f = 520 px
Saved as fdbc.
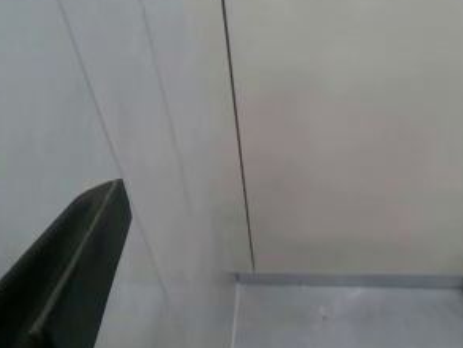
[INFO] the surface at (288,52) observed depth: 461 millimeters.
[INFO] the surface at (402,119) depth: 507 millimeters.
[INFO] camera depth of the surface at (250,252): 696 millimeters.
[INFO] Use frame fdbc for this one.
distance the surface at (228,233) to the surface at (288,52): 276 millimeters.
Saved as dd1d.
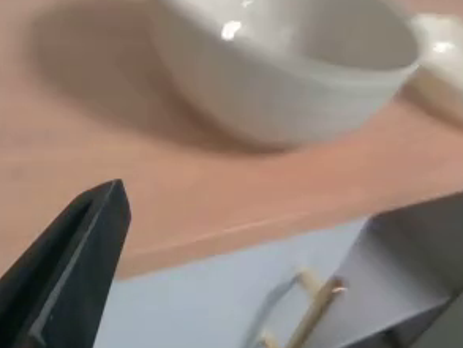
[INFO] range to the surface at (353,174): 250 millimeters.
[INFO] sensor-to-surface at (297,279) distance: 354 millimeters.
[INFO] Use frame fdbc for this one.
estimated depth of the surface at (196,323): 490 millimeters.
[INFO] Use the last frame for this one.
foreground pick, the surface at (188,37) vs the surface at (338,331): The surface at (188,37).
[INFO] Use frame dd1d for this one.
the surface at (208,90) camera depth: 231 millimeters.
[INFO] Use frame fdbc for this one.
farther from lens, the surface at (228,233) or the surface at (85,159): The surface at (228,233).
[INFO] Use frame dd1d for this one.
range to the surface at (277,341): 428 millimeters.
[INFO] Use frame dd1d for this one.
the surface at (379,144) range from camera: 280 millimeters.
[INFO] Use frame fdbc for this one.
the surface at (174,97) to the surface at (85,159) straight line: 169 millimeters.
